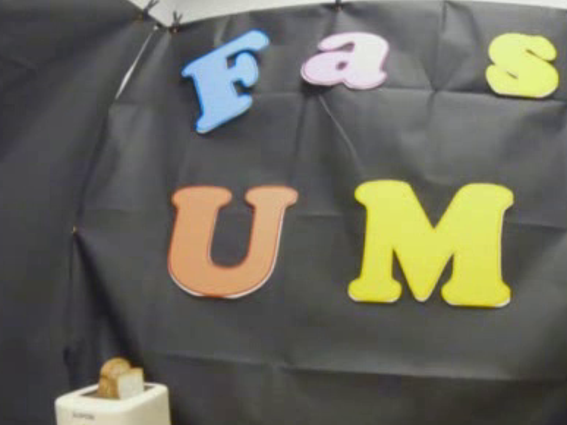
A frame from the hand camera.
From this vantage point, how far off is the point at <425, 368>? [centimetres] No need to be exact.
The point at <425, 368> sits about 87 centimetres away.

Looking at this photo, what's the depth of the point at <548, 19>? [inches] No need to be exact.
Maybe 45 inches.

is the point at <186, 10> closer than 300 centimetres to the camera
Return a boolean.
true

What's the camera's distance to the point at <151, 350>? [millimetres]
It's roughly 1070 millimetres from the lens.

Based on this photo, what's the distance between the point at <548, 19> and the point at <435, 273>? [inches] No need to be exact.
Looks like 38 inches.

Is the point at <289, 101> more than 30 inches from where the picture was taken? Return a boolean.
true

